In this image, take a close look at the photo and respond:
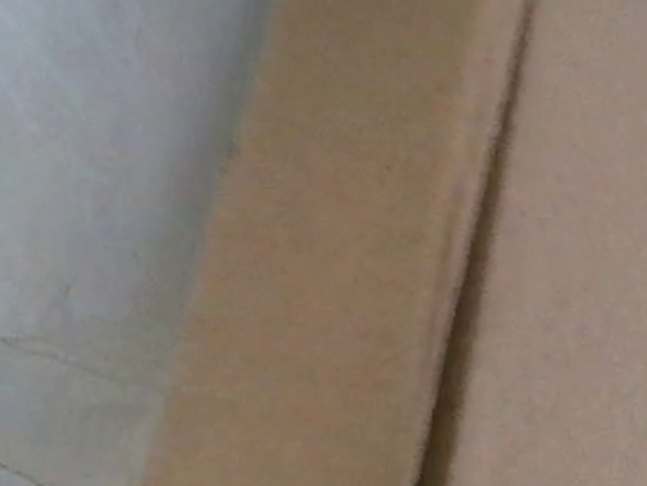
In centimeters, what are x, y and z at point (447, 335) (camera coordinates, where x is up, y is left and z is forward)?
(-1.2, -1.6, 11.6)

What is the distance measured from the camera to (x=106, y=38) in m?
0.16

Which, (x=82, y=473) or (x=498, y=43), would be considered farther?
(x=82, y=473)

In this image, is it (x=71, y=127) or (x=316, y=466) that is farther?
(x=71, y=127)

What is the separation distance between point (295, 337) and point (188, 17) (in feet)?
0.23

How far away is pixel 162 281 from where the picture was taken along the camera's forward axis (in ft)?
0.58

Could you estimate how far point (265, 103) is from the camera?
14.9 cm

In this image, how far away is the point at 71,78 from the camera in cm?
15.6

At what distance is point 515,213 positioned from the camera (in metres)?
0.12

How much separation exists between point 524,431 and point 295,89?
0.205 ft

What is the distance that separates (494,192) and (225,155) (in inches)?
2.82

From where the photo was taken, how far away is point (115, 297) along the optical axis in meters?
0.17

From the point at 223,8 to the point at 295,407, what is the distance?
0.08m

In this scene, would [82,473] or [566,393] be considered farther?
[82,473]

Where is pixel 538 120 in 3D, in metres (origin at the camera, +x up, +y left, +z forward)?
(0.017, -0.030, 0.129)

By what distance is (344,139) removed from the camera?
133mm

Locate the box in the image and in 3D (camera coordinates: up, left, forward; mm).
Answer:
(545, 391), at (-21, -32, 129)

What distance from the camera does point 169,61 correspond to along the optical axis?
0.17 meters
